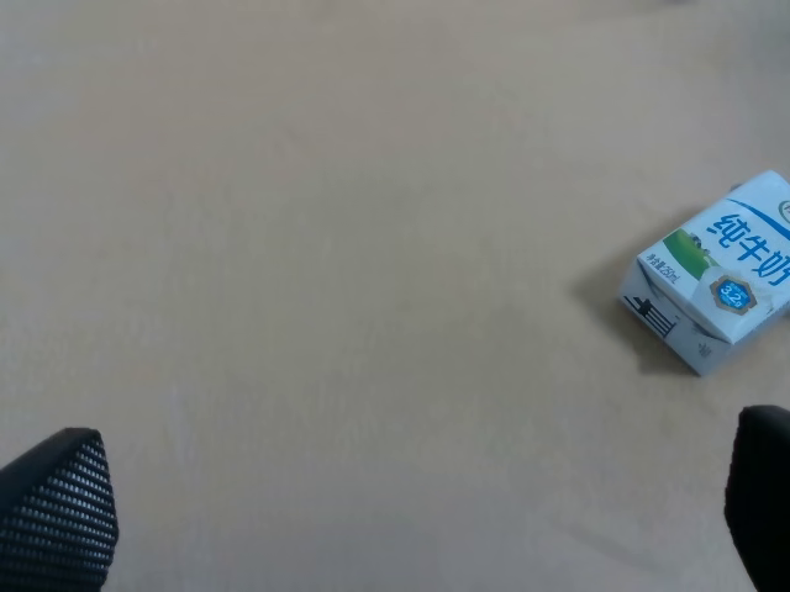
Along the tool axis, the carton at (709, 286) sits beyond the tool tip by 24.5 cm.
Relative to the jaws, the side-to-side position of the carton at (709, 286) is 15.3 cm right.
